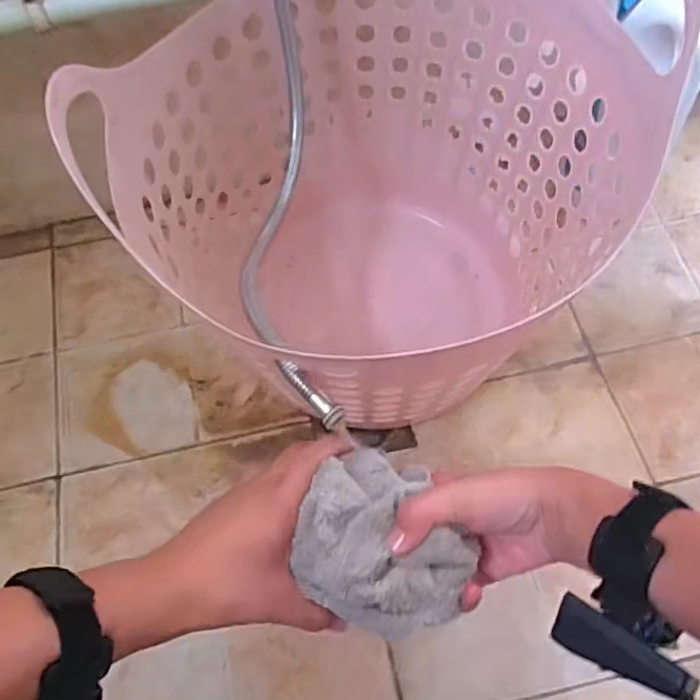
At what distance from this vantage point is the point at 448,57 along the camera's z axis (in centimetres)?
59.7

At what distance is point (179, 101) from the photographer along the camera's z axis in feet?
1.721

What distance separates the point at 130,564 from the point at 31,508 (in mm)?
367

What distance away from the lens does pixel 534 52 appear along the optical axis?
0.538 meters

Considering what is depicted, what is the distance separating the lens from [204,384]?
0.701 metres

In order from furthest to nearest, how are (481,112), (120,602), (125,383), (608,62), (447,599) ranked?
(125,383) → (481,112) → (608,62) → (447,599) → (120,602)

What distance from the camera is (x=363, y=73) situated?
626 mm

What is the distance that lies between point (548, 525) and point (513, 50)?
16.37 inches

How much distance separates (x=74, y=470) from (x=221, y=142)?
0.378 metres

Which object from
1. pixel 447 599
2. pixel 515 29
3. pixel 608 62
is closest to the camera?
pixel 447 599

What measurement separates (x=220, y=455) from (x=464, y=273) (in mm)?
354

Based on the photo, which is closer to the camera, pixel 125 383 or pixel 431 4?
pixel 431 4

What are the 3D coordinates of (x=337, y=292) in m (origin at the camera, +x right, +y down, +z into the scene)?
(-0.015, -0.068, 0.733)

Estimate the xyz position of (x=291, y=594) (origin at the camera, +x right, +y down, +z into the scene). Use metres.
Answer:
(-0.036, 0.152, 0.382)

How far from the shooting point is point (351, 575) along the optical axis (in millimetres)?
350

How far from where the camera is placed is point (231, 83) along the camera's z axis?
57.2 centimetres

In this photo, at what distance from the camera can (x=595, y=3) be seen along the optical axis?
46.7 cm

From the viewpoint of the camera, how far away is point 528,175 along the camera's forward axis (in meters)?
0.617

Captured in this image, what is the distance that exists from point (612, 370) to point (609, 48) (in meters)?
0.343

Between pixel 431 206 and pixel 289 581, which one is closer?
pixel 289 581

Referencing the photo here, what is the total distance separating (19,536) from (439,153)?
600 millimetres

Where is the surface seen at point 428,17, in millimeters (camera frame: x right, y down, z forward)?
(73, -310, 573)

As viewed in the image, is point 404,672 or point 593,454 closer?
point 404,672
